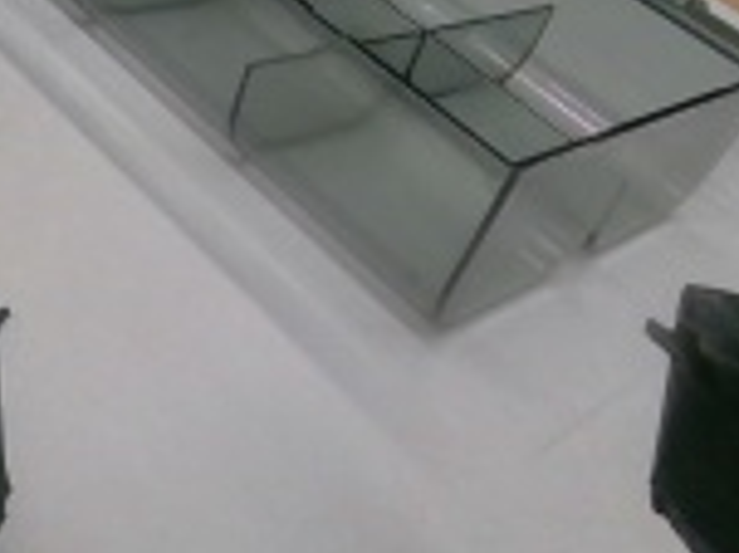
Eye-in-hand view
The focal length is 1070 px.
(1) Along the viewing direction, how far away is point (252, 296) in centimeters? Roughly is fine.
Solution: 20 cm
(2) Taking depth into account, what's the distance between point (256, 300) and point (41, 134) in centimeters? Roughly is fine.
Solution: 6 cm
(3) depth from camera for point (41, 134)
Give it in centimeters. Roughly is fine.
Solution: 22 cm
